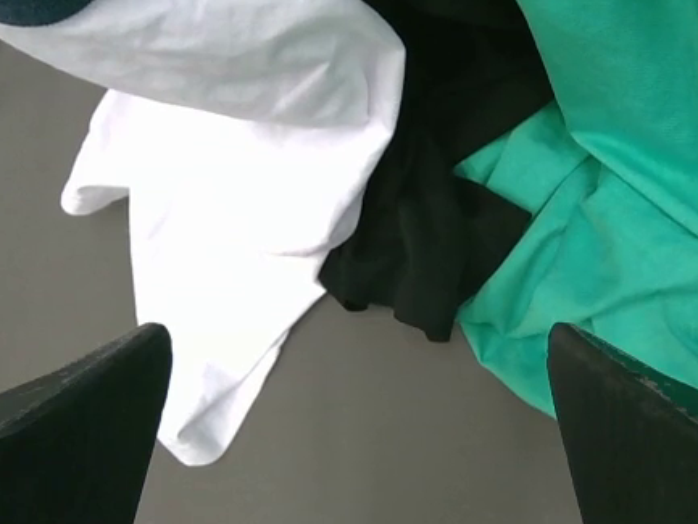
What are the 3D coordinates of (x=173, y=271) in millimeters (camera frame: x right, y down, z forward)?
(-103, 6, 378)

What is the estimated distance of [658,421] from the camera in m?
0.092

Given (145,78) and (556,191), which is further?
(556,191)

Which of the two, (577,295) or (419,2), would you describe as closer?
(419,2)

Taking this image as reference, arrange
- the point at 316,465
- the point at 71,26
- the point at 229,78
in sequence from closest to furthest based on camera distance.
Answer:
the point at 71,26 → the point at 229,78 → the point at 316,465

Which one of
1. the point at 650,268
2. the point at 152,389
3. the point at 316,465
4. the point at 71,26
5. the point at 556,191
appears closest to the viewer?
the point at 152,389

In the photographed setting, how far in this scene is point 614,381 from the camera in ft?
0.354

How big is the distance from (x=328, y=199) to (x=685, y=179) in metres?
0.153

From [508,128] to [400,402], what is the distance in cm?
15.0

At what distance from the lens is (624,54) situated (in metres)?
0.212

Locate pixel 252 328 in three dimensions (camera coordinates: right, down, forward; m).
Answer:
(-0.056, 0.038, 0.372)

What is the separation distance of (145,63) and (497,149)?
17.5cm

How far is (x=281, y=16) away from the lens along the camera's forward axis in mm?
197

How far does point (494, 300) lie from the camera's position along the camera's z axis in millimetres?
300

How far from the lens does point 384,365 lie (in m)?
0.343

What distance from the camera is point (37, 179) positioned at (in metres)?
0.524

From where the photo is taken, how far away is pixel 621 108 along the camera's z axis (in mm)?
236

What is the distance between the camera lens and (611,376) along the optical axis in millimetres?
109

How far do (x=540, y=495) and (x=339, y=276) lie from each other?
14.3cm

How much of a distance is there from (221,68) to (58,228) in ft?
1.123

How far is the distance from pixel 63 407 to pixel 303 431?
262mm

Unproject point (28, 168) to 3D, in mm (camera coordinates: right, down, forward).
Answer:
(-268, -78, 534)

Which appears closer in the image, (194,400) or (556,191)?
(556,191)
